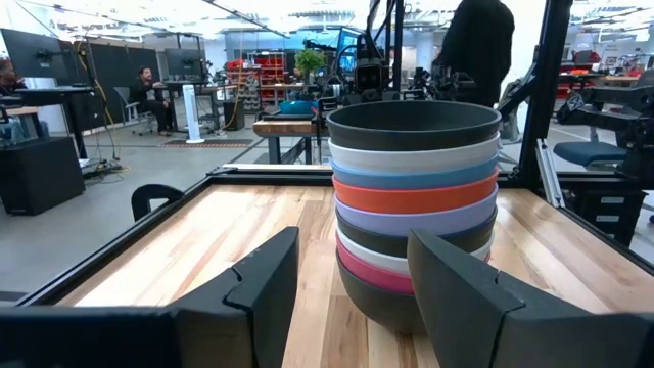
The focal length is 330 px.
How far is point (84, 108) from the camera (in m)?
3.651
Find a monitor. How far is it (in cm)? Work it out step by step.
Location: (33, 49)
Opposite edges: (33, 77), (34, 34)
Span in pixels = √((34 − 33)² + (77 − 34)²) = 43 px
Physical span ≈ 44.0 cm
Depth = focal length × physical span / span in pixels = 330 × 44.0 / 43 = 337.7 cm
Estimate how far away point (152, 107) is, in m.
4.929
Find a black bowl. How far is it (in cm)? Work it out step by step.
Location: (375, 131)
Opposite edges: (328, 126), (498, 126)
Span in pixels = 498 − 328 = 170 px
Physical span ≈ 12.4 cm
Depth = focal length × physical span / span in pixels = 330 × 12.4 / 170 = 24.1 cm
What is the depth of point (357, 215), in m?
0.274
